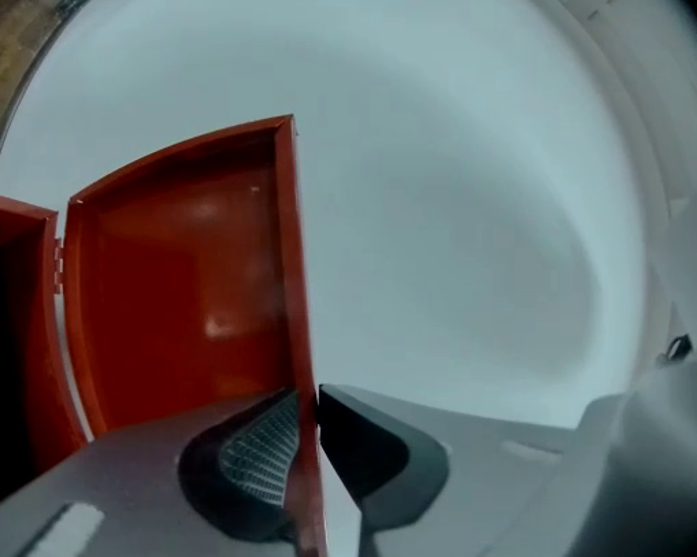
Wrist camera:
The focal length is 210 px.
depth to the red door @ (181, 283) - 10.6 centimeters
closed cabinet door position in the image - Not in view
